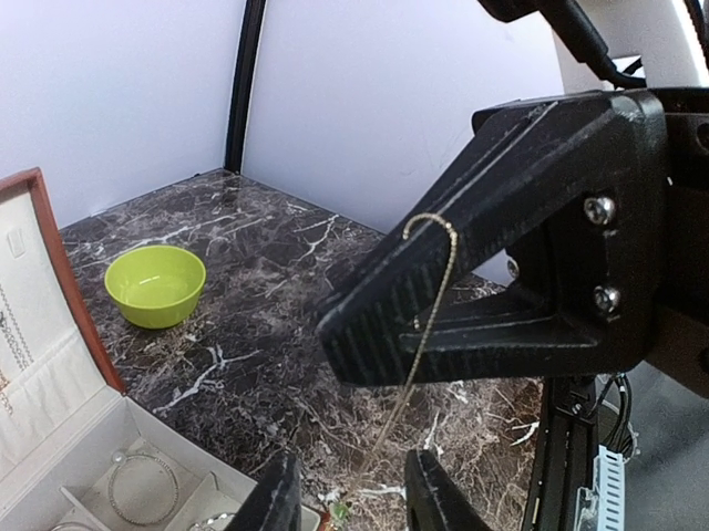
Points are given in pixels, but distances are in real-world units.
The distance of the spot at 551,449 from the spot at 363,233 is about 448mm.
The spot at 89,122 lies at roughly 478mm from the camera.
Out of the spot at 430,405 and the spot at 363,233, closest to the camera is the spot at 430,405.
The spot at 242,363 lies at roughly 368mm from the camera.
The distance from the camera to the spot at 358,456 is 307mm.
